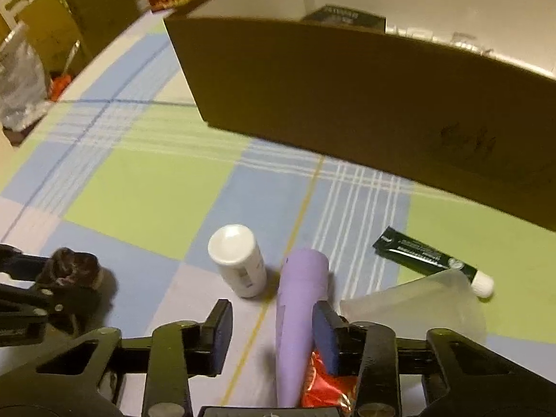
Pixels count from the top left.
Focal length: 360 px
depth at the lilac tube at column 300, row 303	187 mm.
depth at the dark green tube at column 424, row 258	211 mm.
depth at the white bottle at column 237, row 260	192 mm.
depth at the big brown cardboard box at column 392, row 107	214 mm.
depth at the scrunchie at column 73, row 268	220 mm.
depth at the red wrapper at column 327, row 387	149 mm.
